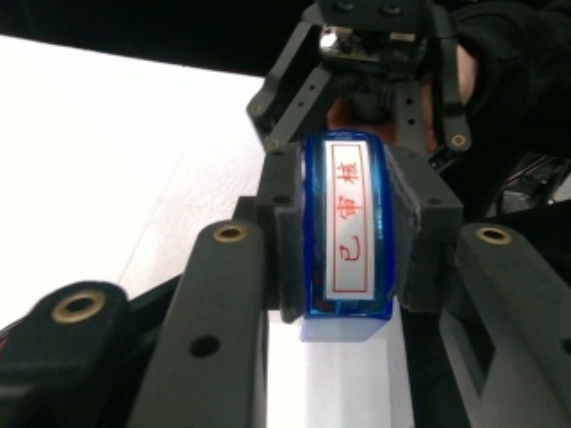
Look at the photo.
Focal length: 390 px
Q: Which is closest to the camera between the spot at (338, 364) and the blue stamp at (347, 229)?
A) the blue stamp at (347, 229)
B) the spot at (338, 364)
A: A) the blue stamp at (347, 229)
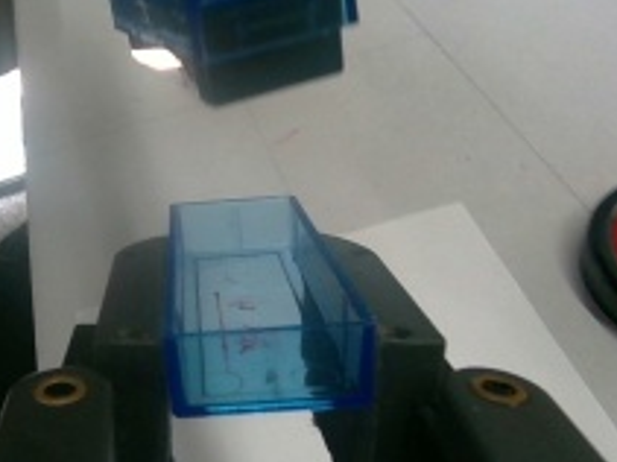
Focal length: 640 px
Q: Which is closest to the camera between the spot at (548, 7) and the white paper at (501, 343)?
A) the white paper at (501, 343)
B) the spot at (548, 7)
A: A) the white paper at (501, 343)
